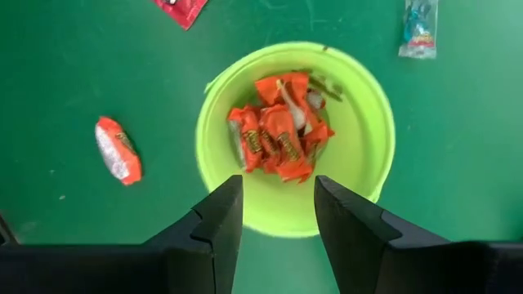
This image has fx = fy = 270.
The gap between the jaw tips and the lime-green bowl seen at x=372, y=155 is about 13.4 centimetres.
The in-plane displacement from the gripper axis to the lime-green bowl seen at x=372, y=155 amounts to 8.0 centimetres right and 2.8 centimetres down.
